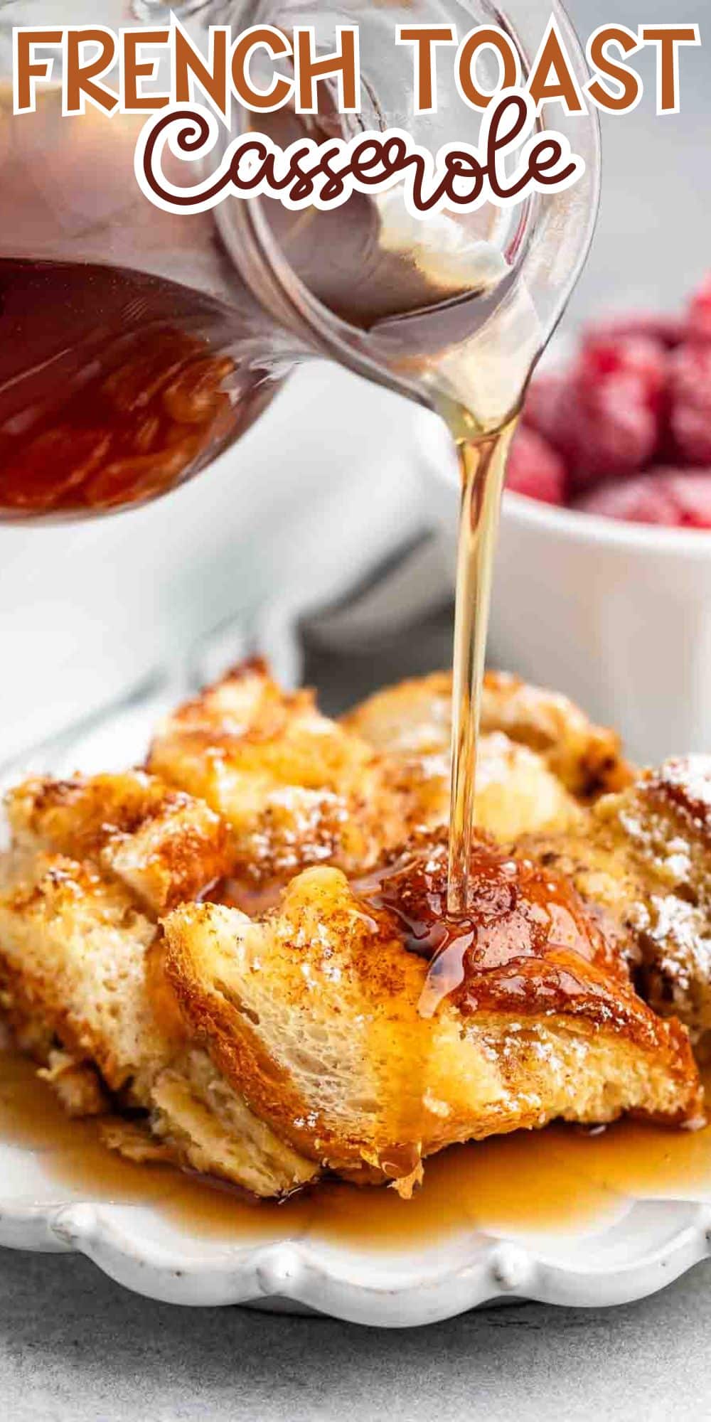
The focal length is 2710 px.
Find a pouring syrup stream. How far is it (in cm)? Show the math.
Position in the image: (472, 637)
Edges: (455, 914), (485, 436)
Size in the image = √((485 - 455)² + (914 - 436)²) = 479 px
Actual size ≈ 7.4 cm
Depth = focal length · actual size / size in the image = 2710 · 7.4 / 479 = 41.9 cm
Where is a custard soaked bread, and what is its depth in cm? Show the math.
Position in the image: (421, 1011)
Edges: (173, 985), (685, 1036)
Size in the image = √((685 - 173)² + (1036 - 985)²) = 515 px
Actual size ≈ 8.0 cm
Depth = focal length · actual size / size in the image = 2710 · 8.0 / 515 = 42.1 cm
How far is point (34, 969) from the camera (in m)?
0.449
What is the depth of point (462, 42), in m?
0.414
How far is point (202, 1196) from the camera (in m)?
0.421
